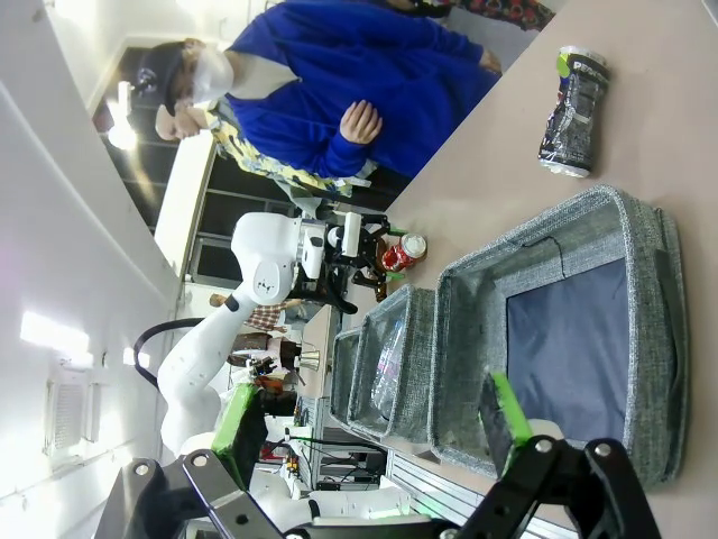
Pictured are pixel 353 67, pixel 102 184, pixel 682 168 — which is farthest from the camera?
pixel 102 184

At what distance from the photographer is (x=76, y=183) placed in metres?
2.339

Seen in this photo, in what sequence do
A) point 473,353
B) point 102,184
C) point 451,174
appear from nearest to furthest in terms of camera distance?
point 473,353
point 451,174
point 102,184

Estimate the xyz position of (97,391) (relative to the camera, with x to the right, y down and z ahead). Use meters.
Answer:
(-2.250, 0.967, 2.901)

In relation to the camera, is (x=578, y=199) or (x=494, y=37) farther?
(x=494, y=37)

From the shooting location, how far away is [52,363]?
218.5 centimetres

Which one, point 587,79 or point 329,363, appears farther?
point 329,363

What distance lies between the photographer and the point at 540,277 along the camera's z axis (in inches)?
16.05

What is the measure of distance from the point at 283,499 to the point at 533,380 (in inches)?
30.91

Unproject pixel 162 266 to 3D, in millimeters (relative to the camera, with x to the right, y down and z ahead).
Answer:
(-2434, -143, 4632)

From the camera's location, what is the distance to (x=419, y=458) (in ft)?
2.122

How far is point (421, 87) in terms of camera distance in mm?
850

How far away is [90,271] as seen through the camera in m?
2.775

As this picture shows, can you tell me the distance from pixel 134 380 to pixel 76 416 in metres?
1.380

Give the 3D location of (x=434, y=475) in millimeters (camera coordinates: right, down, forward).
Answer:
(173, 453, 855)

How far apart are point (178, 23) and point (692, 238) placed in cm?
471.8

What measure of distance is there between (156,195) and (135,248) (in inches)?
37.76

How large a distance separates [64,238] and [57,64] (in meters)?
1.193

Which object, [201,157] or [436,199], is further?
[201,157]

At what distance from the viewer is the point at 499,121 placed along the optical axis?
55.3 cm

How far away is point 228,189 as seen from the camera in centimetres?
494.4

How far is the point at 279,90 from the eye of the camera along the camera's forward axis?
83.9 cm

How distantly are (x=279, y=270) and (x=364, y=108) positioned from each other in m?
0.405
